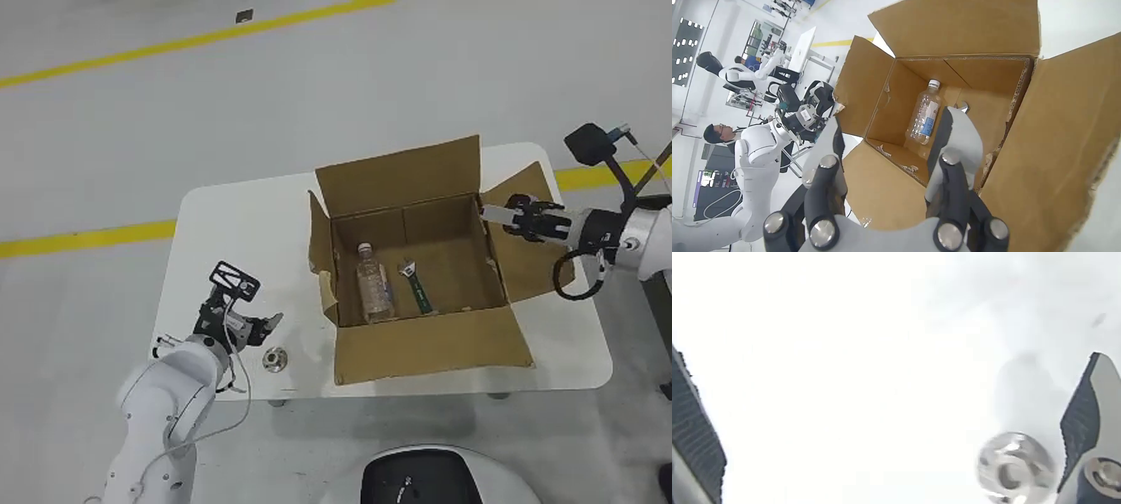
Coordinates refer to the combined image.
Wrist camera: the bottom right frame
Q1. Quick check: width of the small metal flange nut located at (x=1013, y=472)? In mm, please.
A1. 56 millimetres.

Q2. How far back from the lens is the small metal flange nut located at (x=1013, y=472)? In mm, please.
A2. 297 millimetres.

